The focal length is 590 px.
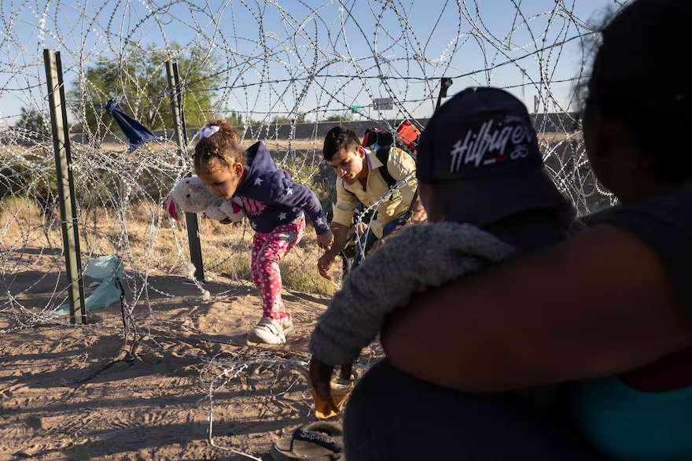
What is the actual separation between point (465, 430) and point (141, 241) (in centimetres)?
908

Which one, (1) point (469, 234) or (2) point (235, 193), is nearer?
(1) point (469, 234)

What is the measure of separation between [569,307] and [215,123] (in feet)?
11.6

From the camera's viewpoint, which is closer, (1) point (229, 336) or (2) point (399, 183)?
(2) point (399, 183)

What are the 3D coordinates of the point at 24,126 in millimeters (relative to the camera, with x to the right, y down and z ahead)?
(-2868, -930, 5266)

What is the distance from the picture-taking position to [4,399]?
10.5 ft

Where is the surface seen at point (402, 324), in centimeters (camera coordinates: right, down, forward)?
(9, 15, 94)

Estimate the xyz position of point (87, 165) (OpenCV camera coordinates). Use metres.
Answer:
(-1.73, -0.43, 3.94)

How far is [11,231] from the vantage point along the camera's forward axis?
394 inches

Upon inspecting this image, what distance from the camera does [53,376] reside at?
11.5 ft

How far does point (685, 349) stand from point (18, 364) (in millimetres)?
3900

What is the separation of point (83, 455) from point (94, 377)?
0.97 metres

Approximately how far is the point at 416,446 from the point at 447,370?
18 centimetres

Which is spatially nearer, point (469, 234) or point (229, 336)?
point (469, 234)

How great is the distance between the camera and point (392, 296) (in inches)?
37.1

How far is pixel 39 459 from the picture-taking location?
2.55 meters

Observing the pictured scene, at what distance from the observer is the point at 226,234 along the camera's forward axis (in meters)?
10.5

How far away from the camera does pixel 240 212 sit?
4.08 m

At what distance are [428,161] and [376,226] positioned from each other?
322 centimetres

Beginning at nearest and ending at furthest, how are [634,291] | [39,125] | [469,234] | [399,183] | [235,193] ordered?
[634,291], [469,234], [399,183], [235,193], [39,125]

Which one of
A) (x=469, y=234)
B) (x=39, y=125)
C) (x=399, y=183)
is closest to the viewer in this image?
(x=469, y=234)

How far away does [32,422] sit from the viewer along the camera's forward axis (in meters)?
2.92

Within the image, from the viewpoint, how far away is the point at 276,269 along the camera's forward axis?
3.93m
